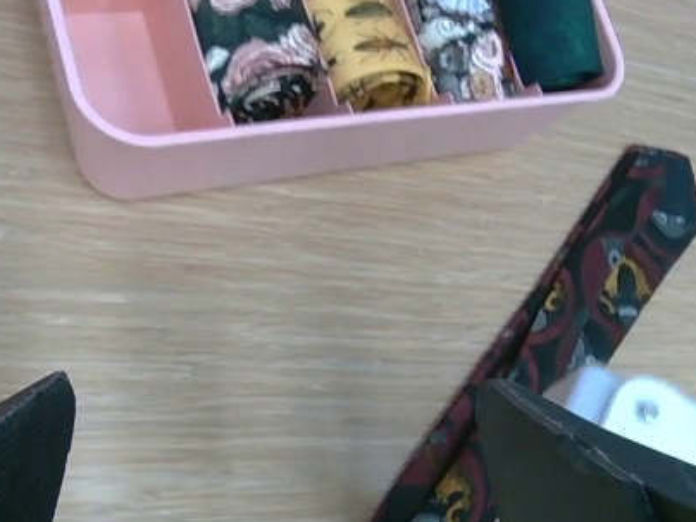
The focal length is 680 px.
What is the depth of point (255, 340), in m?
0.352
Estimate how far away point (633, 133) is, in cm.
50.0
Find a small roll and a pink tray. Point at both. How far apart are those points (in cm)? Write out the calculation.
Small roll: pixel (262, 52), depth ≈ 29.9 cm
Pink tray: pixel (135, 92), depth ≈ 35.6 cm
Gap in the image plane ≈ 7.0 cm
Depth gap = 35.6 − 29.9 = 5.7 cm
Total distance = √(gap in the image plane² + depth gap²) = √(7.0² + 5.7²) = 9.0 cm
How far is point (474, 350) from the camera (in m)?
0.400
